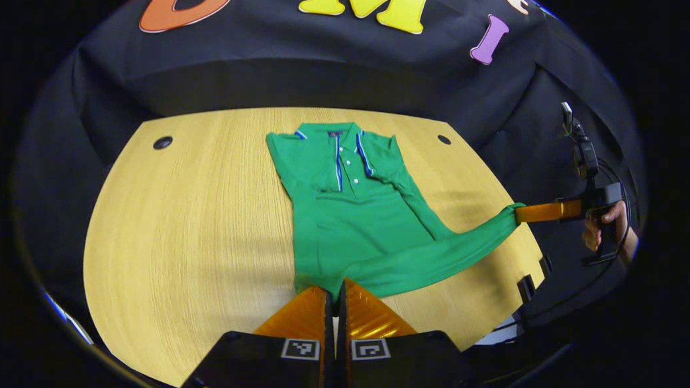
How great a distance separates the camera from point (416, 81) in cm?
54.5

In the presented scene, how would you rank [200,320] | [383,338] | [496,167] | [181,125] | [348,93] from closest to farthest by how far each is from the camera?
[383,338]
[200,320]
[181,125]
[348,93]
[496,167]

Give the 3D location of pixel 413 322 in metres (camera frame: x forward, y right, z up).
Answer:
(0.253, 0.106, -0.220)

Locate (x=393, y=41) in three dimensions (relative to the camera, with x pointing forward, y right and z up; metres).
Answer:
(0.404, 0.130, 0.454)

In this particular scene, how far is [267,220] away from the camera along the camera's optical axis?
0.32 metres

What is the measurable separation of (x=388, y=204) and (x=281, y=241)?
0.20 m

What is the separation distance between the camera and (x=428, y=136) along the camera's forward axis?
61.3cm

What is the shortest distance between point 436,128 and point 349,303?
72.9cm

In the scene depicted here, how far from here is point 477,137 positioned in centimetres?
81.3

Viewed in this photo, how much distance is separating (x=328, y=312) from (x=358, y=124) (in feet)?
1.76

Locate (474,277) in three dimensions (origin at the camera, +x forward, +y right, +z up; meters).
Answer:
(0.324, 0.252, -0.182)

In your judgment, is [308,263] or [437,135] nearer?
[308,263]

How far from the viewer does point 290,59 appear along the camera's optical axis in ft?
1.32

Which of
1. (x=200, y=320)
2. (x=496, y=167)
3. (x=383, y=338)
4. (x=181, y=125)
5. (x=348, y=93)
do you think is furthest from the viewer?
(x=496, y=167)

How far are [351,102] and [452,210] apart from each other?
43.7 centimetres

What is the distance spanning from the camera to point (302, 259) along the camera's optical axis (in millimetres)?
281

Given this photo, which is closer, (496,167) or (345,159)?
(345,159)

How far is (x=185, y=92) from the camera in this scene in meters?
0.37

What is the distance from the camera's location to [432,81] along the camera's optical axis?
0.55 meters

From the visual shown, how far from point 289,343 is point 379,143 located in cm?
49.0

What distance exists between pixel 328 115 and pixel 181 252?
0.50m

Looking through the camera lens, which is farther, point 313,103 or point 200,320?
point 313,103

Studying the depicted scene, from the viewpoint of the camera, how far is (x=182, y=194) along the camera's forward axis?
29.7 cm
